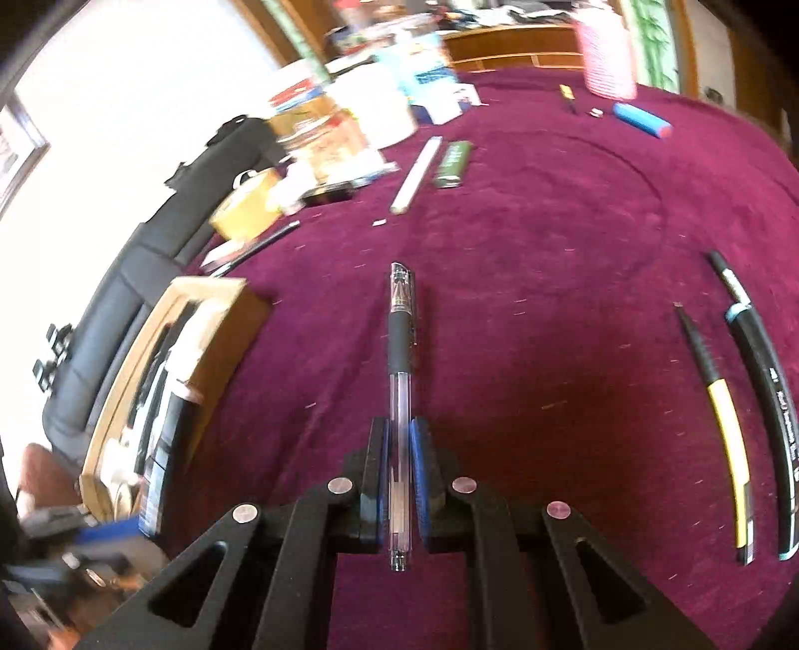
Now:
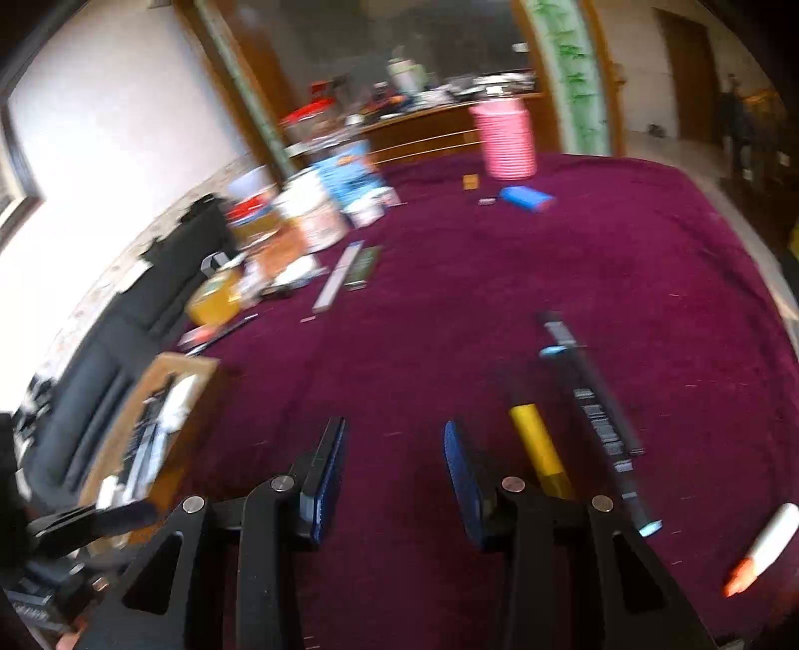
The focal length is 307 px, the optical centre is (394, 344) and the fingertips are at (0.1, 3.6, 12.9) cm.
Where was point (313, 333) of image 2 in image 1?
[387, 241]
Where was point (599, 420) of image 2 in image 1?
[784, 412]
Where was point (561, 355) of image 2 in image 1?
[744, 317]
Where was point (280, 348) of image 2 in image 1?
[337, 261]
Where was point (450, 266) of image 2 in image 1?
[568, 173]
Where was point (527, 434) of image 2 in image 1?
[723, 421]
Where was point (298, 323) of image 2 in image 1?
[361, 230]
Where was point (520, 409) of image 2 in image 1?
[714, 387]
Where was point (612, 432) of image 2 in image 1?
[791, 430]
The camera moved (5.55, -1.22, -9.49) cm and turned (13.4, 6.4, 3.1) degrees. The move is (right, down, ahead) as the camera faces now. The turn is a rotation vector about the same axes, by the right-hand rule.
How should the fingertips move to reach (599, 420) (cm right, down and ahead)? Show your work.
Same point in image 1: (784, 412)
Lens distortion: too large to triangulate
Estimated depth ≈ 15.3 cm
Right of the camera ≈ 12.5 cm
Down from the camera ≈ 4.6 cm
Offset = (right, down, depth) − fingertips = (12.5, 4.6, 15.3) − (0.1, 3.6, 12.9) = (12.4, 1.0, 2.4) cm
Between the fingers? no
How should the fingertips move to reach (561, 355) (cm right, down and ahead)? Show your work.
Same point in image 1: (744, 317)
Lens distortion: too large to triangulate
Estimated depth ≈ 19.6 cm
Right of the camera ≈ 11.9 cm
Down from the camera ≈ 0.8 cm
Offset = (right, down, depth) − fingertips = (11.9, 0.8, 19.6) − (0.1, 3.6, 12.9) = (11.8, -2.8, 6.7) cm
Between the fingers? no
